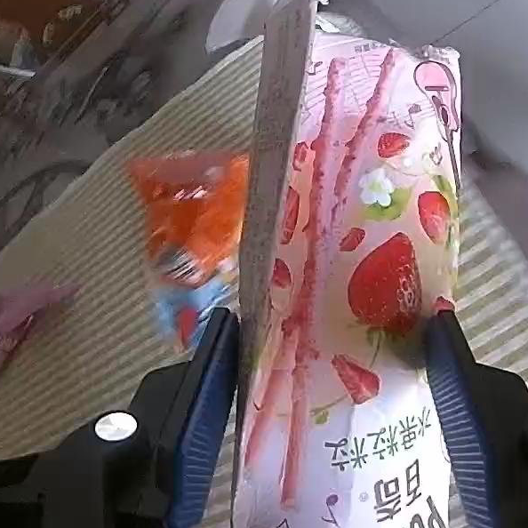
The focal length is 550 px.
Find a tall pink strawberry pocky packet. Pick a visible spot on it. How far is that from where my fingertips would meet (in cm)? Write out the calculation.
Where the fingertips would meet: at (334, 342), depth: about 12.9 cm
Tall pink strawberry pocky packet: at (366, 268), depth: about 11.7 cm
Ahead = object depth - fingertip depth = 11.7 - 12.9 = -1.2 cm
Right of the fingertips: about 0.7 cm
Down from the fingertips: about -2.0 cm
Distance = sqrt(ahead^2 + right^2 + down^2) = sqrt((-1.2)^2 + 0.7^2 + (-2.0)^2) = 2.4 cm
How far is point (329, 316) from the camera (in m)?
0.113
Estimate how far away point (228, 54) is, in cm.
45.7
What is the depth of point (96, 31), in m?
0.668
